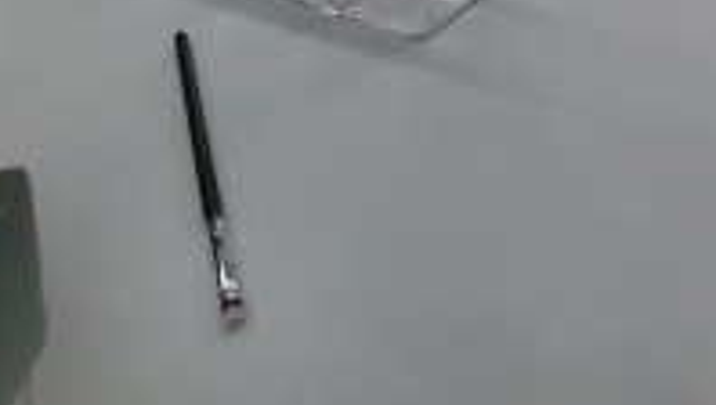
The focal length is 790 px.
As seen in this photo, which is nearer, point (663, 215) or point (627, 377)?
point (627, 377)

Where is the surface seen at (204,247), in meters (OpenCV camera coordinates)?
(-0.043, 0.012, 0.219)

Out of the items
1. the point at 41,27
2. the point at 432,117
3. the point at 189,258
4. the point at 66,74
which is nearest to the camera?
the point at 189,258

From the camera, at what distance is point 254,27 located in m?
0.313

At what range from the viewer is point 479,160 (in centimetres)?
24.7

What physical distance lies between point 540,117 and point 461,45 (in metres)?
0.053

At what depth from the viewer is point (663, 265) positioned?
212mm

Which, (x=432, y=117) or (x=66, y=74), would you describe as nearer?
(x=432, y=117)

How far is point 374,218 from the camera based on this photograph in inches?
8.95

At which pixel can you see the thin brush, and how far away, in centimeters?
(207,175), 23.5 centimeters

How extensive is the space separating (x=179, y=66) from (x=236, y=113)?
0.036 metres

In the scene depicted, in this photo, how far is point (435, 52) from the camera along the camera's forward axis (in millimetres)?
297

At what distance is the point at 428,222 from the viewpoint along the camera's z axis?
0.225 metres

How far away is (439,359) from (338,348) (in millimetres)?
24

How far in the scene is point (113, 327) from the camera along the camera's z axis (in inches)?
7.79

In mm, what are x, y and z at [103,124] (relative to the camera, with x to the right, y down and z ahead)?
(-86, -26, 263)

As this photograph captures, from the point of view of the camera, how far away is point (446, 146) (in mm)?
253

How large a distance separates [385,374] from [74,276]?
88 millimetres
